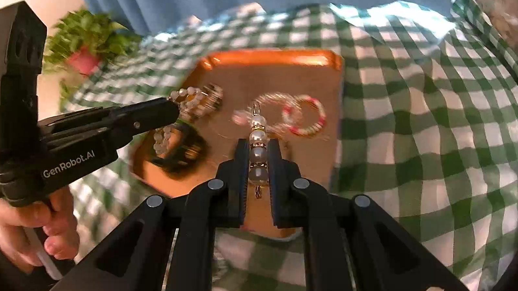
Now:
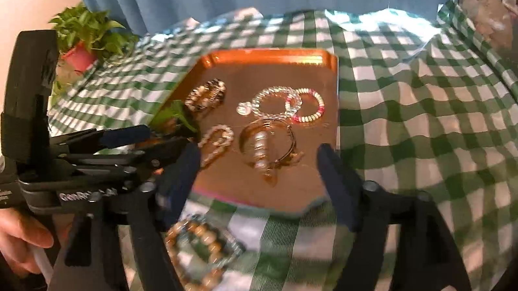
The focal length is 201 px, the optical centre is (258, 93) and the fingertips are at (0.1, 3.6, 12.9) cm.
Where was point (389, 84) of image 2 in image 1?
[399, 89]
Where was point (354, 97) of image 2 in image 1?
[359, 105]
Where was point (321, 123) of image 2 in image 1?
[321, 136]
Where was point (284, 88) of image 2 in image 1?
[283, 95]
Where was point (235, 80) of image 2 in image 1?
[234, 85]
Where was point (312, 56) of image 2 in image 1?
[316, 57]
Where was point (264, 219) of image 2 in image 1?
[253, 242]
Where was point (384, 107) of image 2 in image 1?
[392, 117]
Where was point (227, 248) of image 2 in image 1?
[215, 265]
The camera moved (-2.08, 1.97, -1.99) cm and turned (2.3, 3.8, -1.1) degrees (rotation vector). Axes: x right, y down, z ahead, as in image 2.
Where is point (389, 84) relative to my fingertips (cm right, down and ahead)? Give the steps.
In image 1: (399, 89)
Lens distortion: too large to triangulate
Depth: about 22.7 cm
Right of the camera: about 17.6 cm
Down from the camera: about -1.2 cm
Offset = (right, down, depth) - fingertips = (17.6, -1.2, 22.7) - (0.1, 3.6, 12.9) = (17.5, -4.8, 9.8) cm
Is that point where the fingertips would close? no
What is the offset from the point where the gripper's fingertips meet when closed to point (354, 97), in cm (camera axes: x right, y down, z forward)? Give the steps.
In image 1: (359, 105)
Lens distortion: too large to triangulate
Depth: about 23.8 cm
Right of the camera: about 12.4 cm
Down from the camera: about 0.5 cm
Offset = (right, down, depth) - fingertips = (12.4, 0.5, 23.8) - (0.1, 3.6, 12.9) = (12.3, -3.1, 10.9) cm
Is that point where the fingertips would close? no
